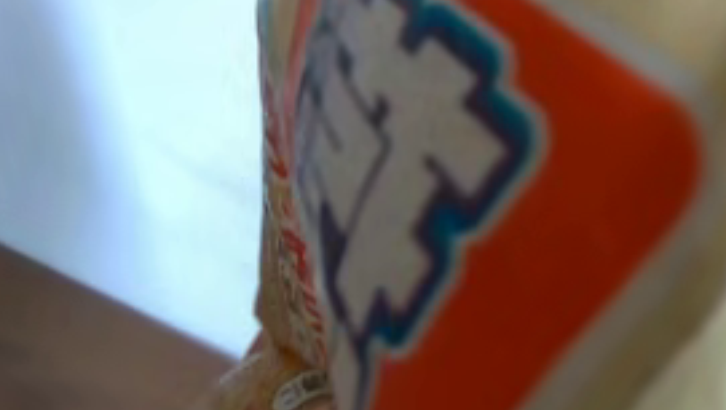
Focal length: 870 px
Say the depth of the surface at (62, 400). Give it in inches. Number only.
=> 23.7
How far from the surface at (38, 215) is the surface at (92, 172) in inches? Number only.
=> 2.3
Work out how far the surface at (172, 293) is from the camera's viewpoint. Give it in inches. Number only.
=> 26.0
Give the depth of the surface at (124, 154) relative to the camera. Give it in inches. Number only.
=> 22.5
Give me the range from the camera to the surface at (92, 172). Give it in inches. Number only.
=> 23.0
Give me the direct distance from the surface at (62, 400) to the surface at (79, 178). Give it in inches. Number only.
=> 5.7
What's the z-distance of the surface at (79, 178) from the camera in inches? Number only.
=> 23.2
